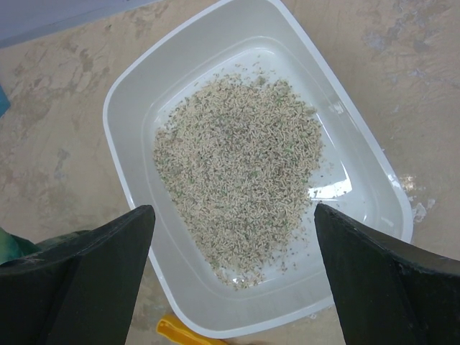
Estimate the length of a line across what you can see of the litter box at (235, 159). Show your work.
Real size: about 36.2 cm
Edges: (162, 39), (324, 307)
Size in the image = sqrt((324 - 162)^2 + (307 - 39)^2) = 313 px
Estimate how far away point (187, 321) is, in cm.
30.8
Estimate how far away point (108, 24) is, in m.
0.501
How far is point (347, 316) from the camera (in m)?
0.107
